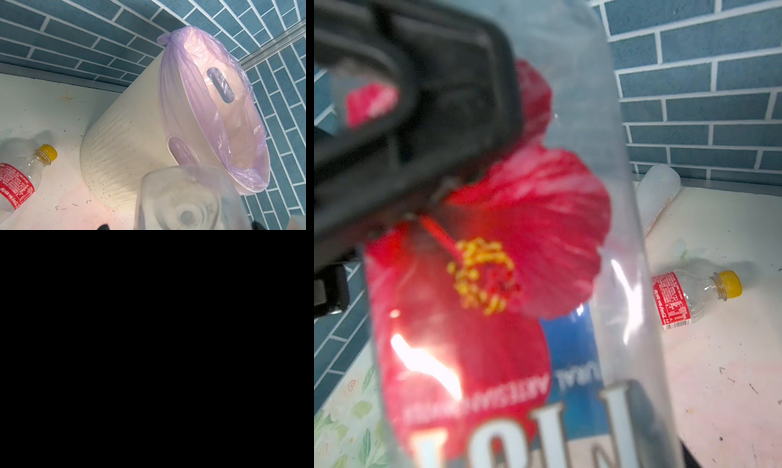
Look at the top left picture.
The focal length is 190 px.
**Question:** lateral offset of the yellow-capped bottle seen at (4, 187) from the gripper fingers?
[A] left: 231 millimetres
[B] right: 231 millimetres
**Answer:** A

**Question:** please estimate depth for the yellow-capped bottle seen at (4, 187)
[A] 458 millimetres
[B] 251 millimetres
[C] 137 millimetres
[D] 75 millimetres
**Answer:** B

